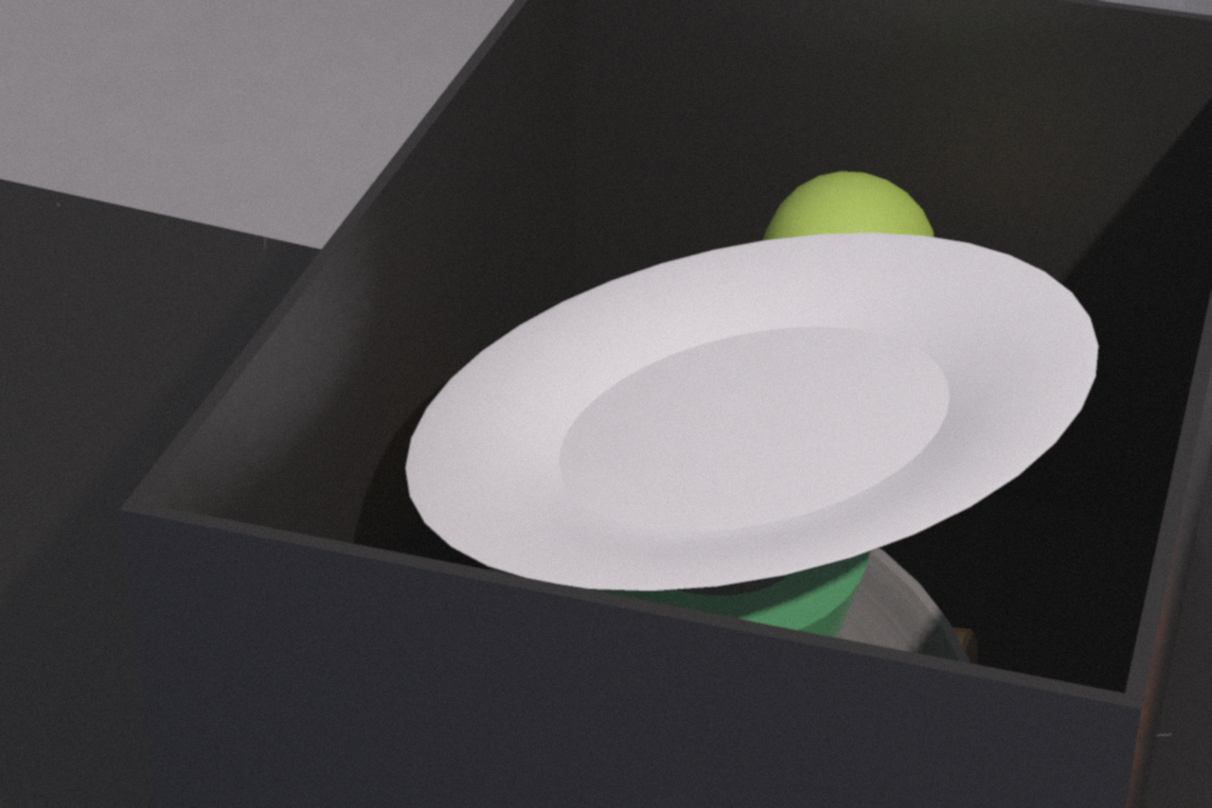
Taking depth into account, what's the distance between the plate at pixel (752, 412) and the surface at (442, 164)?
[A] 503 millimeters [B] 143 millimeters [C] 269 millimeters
B
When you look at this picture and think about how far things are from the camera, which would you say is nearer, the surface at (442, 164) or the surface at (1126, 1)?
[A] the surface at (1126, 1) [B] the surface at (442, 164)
B
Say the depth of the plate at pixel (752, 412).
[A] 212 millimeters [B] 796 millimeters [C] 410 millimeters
B
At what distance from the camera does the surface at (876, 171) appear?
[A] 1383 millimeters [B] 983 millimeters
B
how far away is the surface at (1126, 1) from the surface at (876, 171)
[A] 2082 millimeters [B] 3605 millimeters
A
